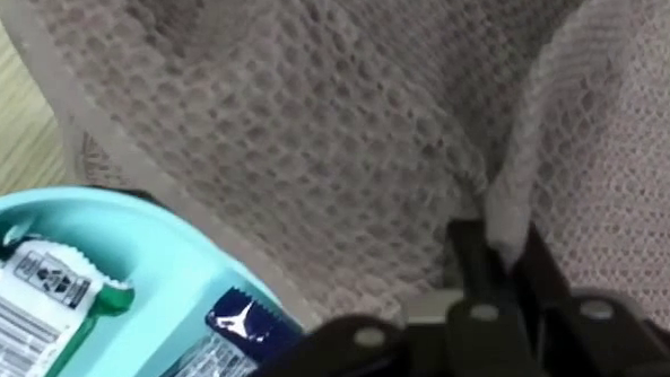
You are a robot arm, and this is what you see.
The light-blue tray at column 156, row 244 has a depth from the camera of 0.287 meters.
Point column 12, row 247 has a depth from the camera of 0.262 meters.
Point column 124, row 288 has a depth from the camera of 0.270 meters.
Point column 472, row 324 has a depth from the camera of 0.119 meters.
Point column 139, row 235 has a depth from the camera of 0.286 meters.
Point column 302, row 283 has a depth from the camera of 0.176 meters.
